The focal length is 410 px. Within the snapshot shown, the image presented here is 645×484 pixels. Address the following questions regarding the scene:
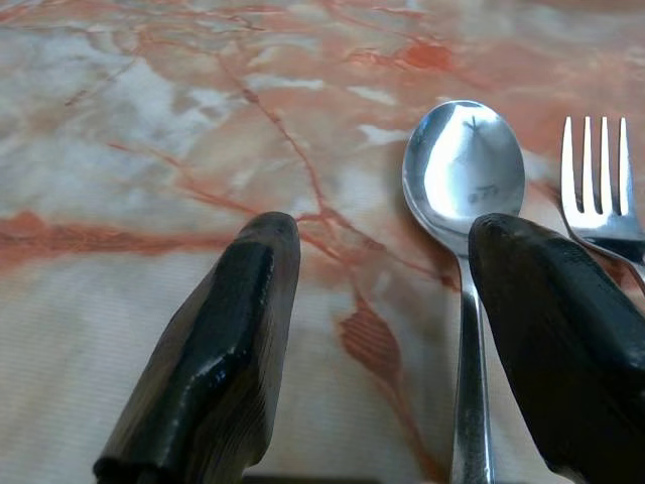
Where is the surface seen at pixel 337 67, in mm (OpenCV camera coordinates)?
(9, -81, 197)

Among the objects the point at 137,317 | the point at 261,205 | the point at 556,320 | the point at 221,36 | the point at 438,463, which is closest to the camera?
the point at 556,320

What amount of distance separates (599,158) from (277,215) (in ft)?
0.410

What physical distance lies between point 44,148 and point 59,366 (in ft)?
0.321

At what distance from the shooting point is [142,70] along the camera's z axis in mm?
198

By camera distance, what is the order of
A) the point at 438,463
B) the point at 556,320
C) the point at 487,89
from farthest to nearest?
1. the point at 487,89
2. the point at 438,463
3. the point at 556,320

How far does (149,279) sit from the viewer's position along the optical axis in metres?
0.122

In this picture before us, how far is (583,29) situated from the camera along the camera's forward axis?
0.218 m

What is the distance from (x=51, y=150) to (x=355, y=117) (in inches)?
4.84

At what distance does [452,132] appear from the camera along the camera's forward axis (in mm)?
143

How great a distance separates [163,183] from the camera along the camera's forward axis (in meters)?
0.149

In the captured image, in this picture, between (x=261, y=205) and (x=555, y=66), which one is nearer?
(x=261, y=205)

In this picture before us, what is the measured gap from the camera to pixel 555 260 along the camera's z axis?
67mm

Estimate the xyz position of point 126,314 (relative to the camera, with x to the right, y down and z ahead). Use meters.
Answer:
(-0.055, 0.023, 0.114)

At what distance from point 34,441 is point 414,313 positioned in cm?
9.8

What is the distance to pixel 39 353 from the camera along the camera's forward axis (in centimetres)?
10.7

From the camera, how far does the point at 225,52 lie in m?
0.207

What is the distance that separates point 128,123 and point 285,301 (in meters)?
0.125

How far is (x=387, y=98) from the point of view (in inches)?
7.10

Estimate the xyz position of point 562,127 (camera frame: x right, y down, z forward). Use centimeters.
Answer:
(9.9, -4.3, 16.3)

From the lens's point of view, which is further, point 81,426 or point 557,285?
point 81,426

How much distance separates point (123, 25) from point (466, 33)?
190 millimetres
